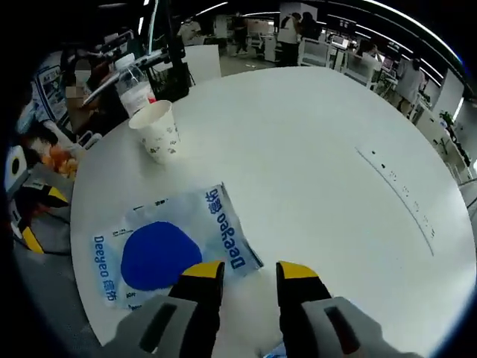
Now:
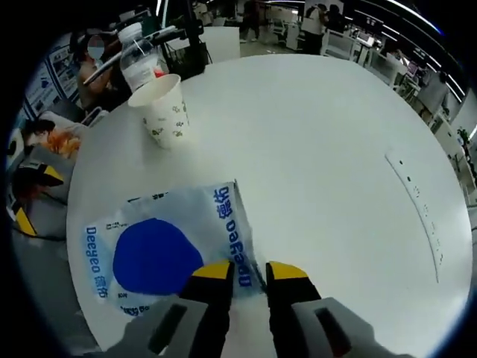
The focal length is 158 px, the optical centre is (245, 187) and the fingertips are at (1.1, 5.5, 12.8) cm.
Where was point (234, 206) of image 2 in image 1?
[223, 202]
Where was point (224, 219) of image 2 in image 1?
[215, 214]
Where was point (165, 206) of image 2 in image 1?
[166, 210]
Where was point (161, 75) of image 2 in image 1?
[154, 101]
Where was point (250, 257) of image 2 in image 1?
[238, 240]
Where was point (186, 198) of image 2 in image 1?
[183, 201]
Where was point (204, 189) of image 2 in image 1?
[197, 192]
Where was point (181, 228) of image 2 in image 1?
[180, 227]
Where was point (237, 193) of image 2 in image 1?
[225, 193]
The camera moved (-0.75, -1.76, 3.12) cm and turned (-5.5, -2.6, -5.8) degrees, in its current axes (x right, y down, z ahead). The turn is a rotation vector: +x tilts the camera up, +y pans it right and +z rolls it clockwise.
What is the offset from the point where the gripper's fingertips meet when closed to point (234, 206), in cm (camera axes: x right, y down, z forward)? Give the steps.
Same point in image 1: (223, 202)
Lens distortion: small
Without the rotation = (223, 202) rotated by (5.5, 2.6, 5.8) degrees = (230, 185)
Shift in y = 185 - 206 = -21 px
Pixels from centre = 185 - 187 = -2 px
Depth = (focal length * move down - pixels from centre * move ahead) / shift = (158 * (-1.76) - (-2) * 3.12) / (-21) = (-278.08 - (-6.24)) / (-21) = -271.84 / (-21) = 12.9 cm
Right of the camera = (x - centre x) * depth / focal length = (234 - 245) * 12.9 / 158 = -0.9 cm
Down from the camera = (y - centre y) * depth / focal length = (206 - 187) * 12.9 / 158 = 1.6 cm
From the fingertips = (right, down, depth) - fingertips = (-0.9, 1.6, 12.9) - (1.1, 5.5, 12.8) = (-2.0, -3.9, 0.1) cm
If I closed now, would that point be between the fingertips? no
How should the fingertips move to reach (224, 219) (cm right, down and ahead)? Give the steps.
Same point in image 1: (215, 214)
Lens distortion: small
Without the rotation = (215, 214) rotated by (5.5, 2.6, 5.8) degrees = (221, 196)
Shift in y = 196 - 219 = -23 px
Pixels from centre = 196 - 187 = 9 px
Depth = (focal length * move down - pixels from centre * move ahead) / shift = (158 * (-1.76) - 9 * 3.12) / (-23) = (-278.08 - 28.08) / (-23) = -306.16 / (-23) = 13.3 cm
Right of the camera = (x - centre x) * depth / focal length = (224 - 245) * 13.3 / 158 = -1.8 cm
Down from the camera = (y - centre y) * depth / focal length = (219 - 187) * 13.3 / 158 = 2.7 cm
From the fingertips = (right, down, depth) - fingertips = (-1.8, 2.7, 13.3) - (1.1, 5.5, 12.8) = (-2.9, -2.8, 0.5) cm
If I closed now, would that point be between the fingertips? no
